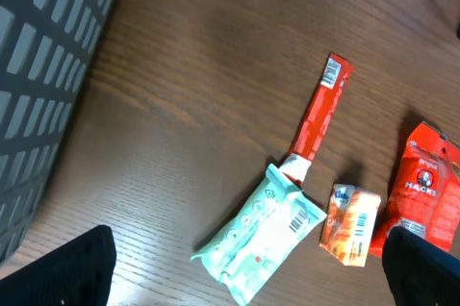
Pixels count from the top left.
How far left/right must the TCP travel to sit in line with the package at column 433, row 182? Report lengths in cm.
20.0 to the right
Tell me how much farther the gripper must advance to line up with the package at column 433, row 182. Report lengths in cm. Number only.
20.5
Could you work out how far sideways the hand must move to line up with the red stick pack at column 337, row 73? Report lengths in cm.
10.3 to the right
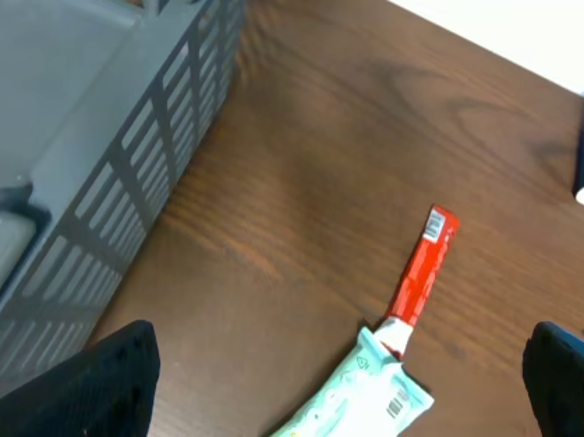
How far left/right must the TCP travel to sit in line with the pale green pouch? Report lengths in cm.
2.7 to the right
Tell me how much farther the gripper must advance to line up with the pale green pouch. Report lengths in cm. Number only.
18.2
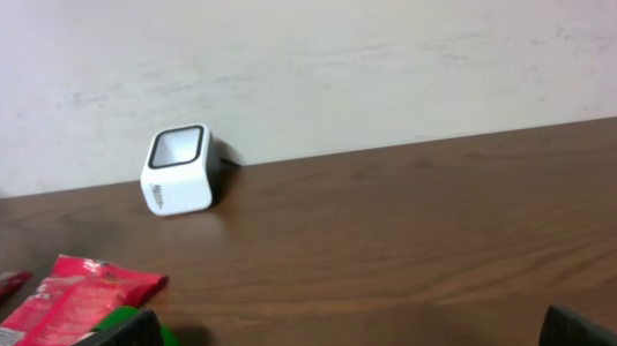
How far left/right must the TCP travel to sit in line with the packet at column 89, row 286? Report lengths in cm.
23.7 to the left
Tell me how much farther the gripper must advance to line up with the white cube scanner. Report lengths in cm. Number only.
37.9
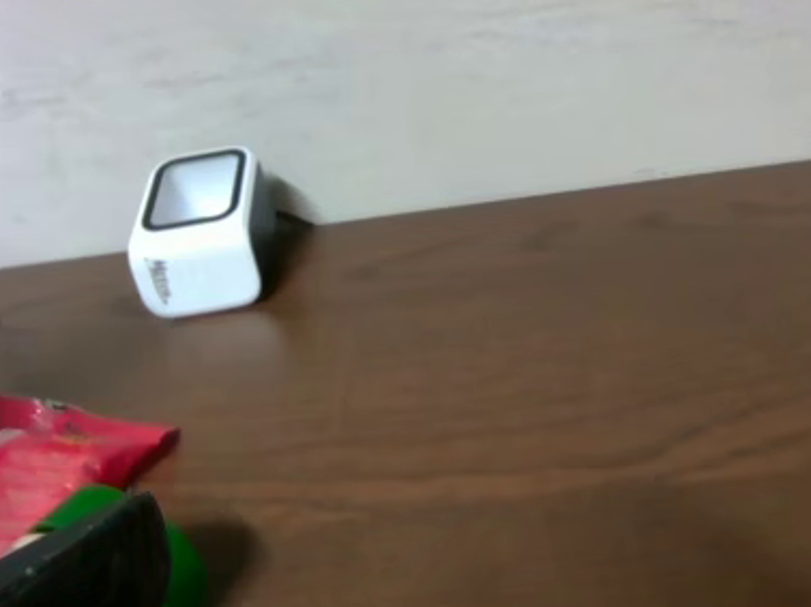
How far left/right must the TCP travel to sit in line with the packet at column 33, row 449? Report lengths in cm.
23.7 to the left
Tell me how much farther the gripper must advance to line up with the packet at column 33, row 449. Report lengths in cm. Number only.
20.6
